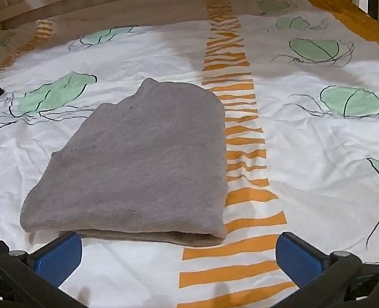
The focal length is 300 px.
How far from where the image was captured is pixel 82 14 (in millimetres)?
1240

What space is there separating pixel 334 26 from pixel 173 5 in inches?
26.19

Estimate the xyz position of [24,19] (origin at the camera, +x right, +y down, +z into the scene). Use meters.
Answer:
(-0.841, -0.703, 1.262)

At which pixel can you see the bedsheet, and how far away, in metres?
[357,159], 0.291 metres

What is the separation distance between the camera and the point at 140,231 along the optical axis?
248 mm

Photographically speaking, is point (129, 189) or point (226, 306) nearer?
point (226, 306)

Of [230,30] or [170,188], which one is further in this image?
[230,30]

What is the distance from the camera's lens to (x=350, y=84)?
18.93 inches

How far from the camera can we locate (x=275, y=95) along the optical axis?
18.66 inches

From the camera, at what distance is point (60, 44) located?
3.401ft

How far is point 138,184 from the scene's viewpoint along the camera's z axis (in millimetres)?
267

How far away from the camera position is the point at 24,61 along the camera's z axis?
945 mm

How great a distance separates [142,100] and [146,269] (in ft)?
0.714

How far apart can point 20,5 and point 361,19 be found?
1.504m

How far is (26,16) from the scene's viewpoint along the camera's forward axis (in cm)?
125.3

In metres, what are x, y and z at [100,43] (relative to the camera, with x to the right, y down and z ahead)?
(-0.288, -0.360, 0.898)

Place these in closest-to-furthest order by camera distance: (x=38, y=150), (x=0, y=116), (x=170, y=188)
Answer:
(x=170, y=188) → (x=38, y=150) → (x=0, y=116)

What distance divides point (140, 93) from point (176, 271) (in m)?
0.246
